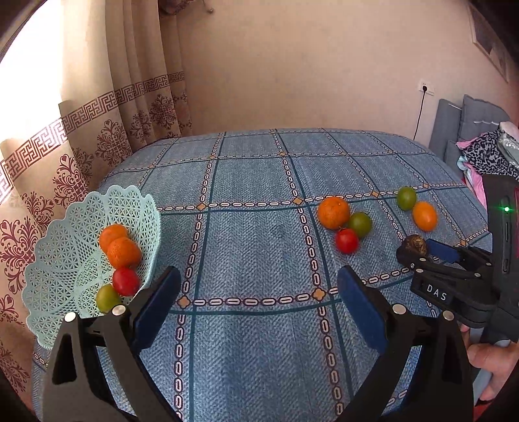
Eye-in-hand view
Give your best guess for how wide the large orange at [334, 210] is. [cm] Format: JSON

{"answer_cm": 3.7}

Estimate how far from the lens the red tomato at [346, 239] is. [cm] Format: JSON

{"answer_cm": 19.1}

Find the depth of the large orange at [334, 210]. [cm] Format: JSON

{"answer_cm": 21.0}

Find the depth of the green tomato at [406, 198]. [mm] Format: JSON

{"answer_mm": 225}

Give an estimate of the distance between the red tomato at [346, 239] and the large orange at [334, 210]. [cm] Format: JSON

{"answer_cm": 3.7}

